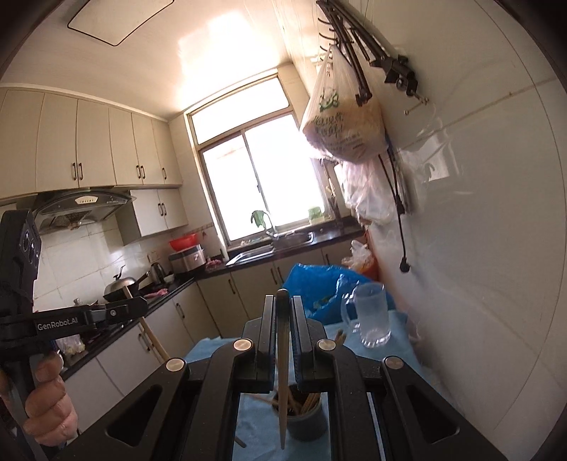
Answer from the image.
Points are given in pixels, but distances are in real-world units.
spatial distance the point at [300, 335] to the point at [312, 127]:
0.565m
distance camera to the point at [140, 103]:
1.471m
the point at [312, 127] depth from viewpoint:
0.517m
